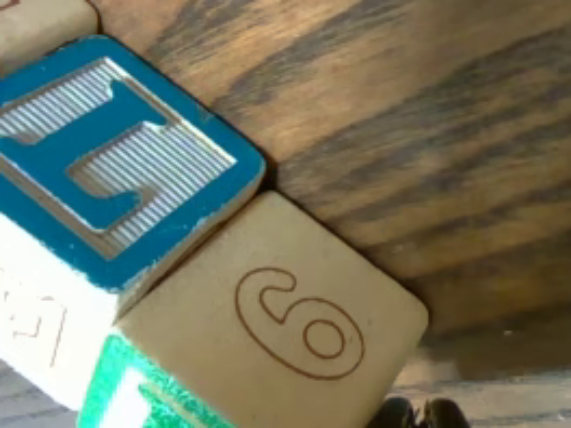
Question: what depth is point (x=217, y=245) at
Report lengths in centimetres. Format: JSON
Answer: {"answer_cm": 9.1}

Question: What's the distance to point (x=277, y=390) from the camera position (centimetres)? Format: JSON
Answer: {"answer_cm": 8.3}

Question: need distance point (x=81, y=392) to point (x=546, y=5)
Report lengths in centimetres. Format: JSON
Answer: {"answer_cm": 7.2}

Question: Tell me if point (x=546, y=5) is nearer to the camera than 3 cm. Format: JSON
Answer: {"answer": false}

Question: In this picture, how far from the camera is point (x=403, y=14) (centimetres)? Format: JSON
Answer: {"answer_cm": 7.5}

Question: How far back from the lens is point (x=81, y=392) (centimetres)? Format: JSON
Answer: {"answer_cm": 9.5}

